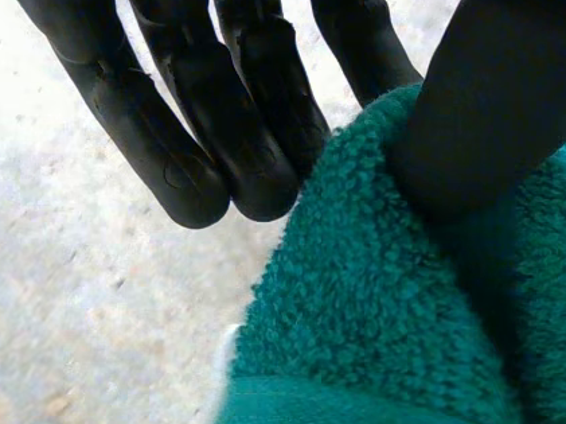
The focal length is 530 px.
The z-distance from the camera to point (428, 20) is 0.727 m.
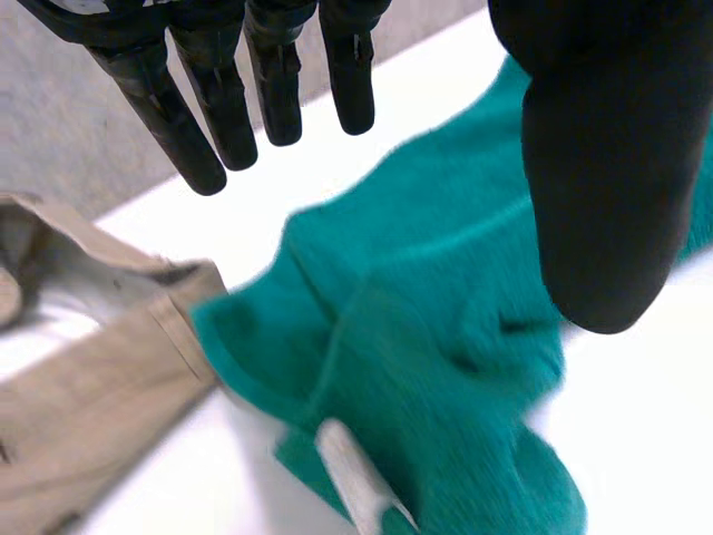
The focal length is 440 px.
The z-distance from the camera to point (262, 433) is 0.234 m.
